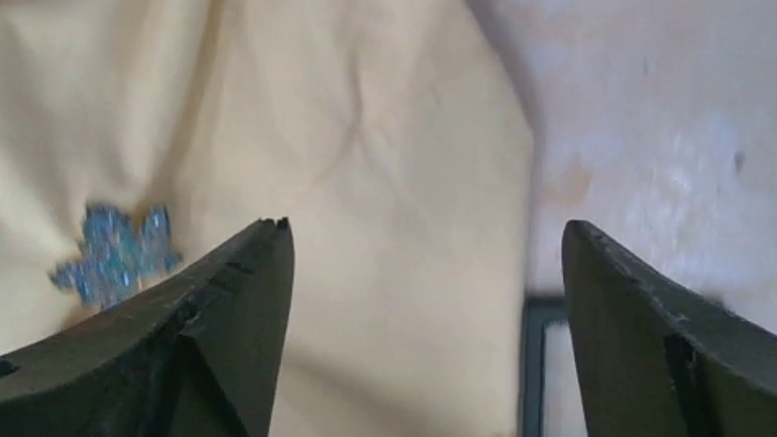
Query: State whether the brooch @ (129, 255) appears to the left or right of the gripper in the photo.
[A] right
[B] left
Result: [B]
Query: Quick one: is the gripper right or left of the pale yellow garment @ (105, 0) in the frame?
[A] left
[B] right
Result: [B]
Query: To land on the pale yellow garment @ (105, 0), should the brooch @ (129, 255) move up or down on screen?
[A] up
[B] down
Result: [A]
